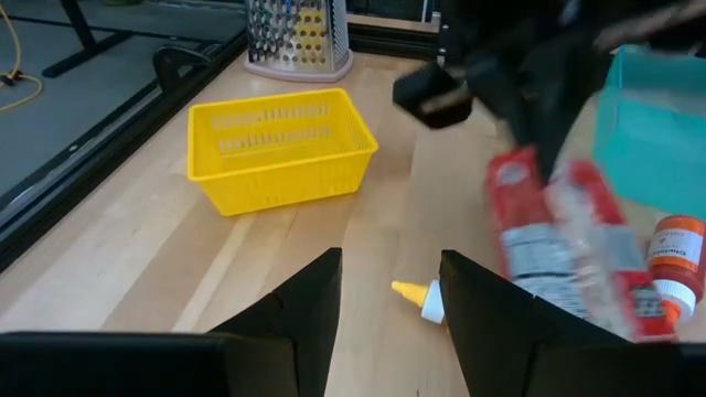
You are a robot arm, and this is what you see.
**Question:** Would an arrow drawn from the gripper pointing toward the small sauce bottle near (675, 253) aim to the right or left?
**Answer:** right

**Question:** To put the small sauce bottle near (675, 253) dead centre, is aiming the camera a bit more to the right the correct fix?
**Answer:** yes

